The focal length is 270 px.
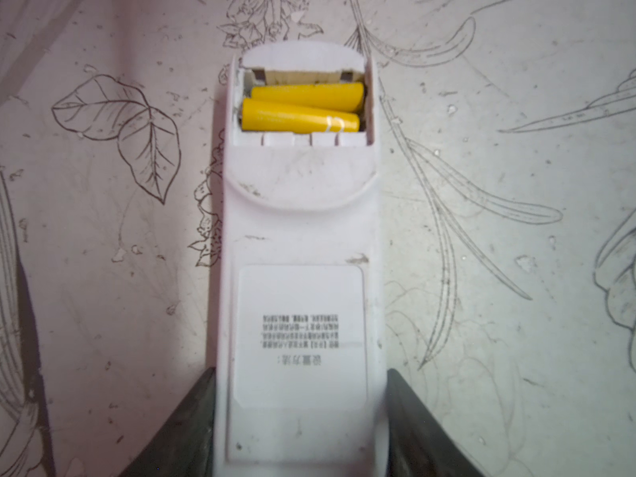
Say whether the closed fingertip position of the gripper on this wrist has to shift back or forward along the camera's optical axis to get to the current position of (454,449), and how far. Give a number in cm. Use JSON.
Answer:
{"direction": "back", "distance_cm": 3.2}

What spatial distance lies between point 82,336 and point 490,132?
0.18 metres

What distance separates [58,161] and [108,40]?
5.6 centimetres

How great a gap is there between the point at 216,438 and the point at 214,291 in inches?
1.74

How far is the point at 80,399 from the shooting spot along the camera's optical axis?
9.4 centimetres

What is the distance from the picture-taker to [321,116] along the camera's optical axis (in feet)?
0.32

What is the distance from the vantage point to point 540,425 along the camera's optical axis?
0.333ft

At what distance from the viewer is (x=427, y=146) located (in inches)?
4.48

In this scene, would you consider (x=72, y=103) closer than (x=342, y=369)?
No

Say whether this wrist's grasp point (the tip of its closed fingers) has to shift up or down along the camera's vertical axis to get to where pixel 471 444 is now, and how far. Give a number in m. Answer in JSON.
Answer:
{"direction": "down", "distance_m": 0.018}

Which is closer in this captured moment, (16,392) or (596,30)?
(16,392)

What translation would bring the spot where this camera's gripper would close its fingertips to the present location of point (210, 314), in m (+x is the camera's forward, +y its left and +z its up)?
(0.006, 0.034, 0.022)

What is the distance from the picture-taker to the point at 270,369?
3.27 inches

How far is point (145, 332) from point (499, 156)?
0.508 ft

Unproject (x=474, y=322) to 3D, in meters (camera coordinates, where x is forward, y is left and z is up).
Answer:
(0.105, -0.058, -0.029)

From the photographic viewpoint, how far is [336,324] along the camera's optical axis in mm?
86

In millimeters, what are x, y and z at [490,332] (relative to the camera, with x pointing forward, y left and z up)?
(105, -64, -33)

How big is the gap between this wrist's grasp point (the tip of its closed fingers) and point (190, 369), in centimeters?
4.1

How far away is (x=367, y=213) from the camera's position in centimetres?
9.1

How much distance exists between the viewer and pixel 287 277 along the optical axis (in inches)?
3.44

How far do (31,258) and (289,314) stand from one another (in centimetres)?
10.8

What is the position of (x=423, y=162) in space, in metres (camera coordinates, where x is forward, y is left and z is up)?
(0.113, -0.043, 0.029)

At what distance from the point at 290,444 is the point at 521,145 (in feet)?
0.45

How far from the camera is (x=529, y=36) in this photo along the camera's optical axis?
123mm

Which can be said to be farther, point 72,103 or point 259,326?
point 72,103
